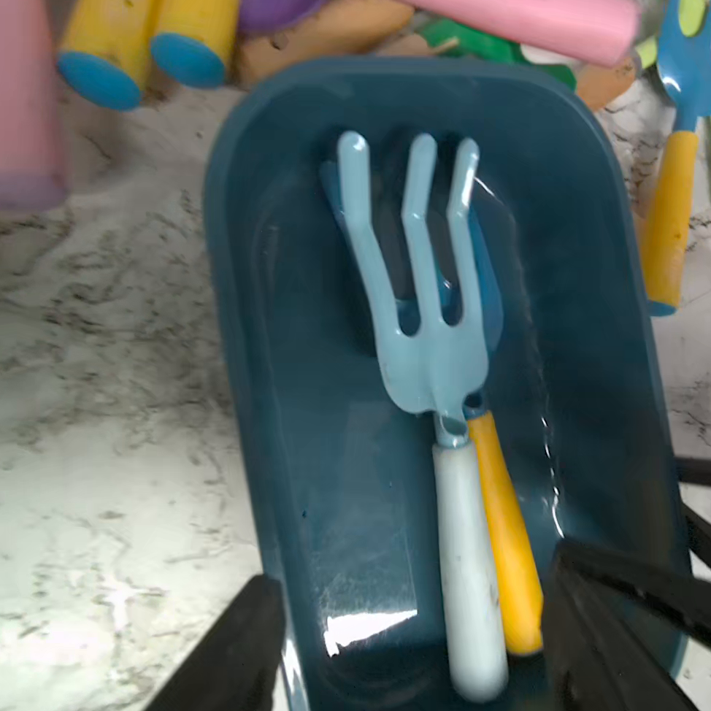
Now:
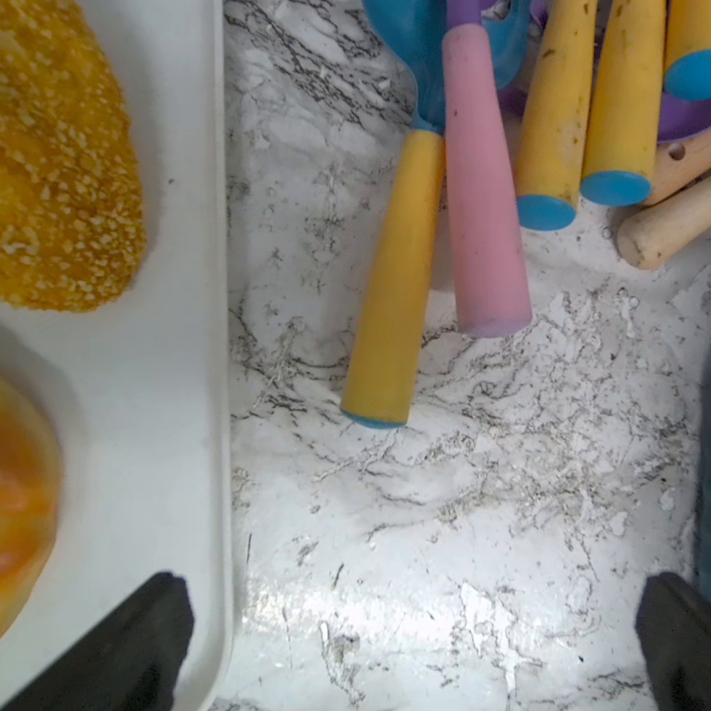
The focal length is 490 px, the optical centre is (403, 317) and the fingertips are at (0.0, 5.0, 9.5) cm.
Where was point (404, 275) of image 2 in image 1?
out of view
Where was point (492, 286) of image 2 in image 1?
out of view
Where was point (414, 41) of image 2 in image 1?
out of view
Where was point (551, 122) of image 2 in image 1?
out of view
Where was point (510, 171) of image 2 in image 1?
[42, 24]
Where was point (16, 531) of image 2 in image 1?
out of view
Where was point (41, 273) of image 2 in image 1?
out of view
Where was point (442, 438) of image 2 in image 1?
[18, 348]
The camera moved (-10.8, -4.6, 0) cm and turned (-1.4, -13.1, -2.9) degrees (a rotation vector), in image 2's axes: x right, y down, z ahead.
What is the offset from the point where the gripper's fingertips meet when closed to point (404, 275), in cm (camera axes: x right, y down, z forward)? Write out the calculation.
Same point in image 1: out of view, so can't triangulate
Estimated depth ≈ 17.1 cm
Right of the camera = (x - centre x) · depth / focal length = (404 - 403) · 17.1 / 490 = 0.0 cm
Down from the camera = (y - centre y) · depth / focal length = (275 - 317) · 17.1 / 490 = -1.5 cm
Offset = (right, down, depth) - fingertips = (0.0, -1.5, 17.1) - (0.0, 5.0, 9.5) = (0.0, -6.5, 7.6) cm
Between the fingers? no
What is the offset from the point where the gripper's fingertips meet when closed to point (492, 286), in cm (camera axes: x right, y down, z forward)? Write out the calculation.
Same point in image 1: out of view, so can't triangulate
Estimated depth ≈ 15.9 cm
Right of the camera = (x - centre x) · depth / focal length = (492 - 403) · 15.9 / 490 = 2.9 cm
Down from the camera = (y - centre y) · depth / focal length = (286 - 317) · 15.9 / 490 = -1.0 cm
Offset = (right, down, depth) - fingertips = (2.9, -1.0, 15.9) - (0.0, 5.0, 9.5) = (2.9, -6.0, 6.4) cm
Between the fingers? no
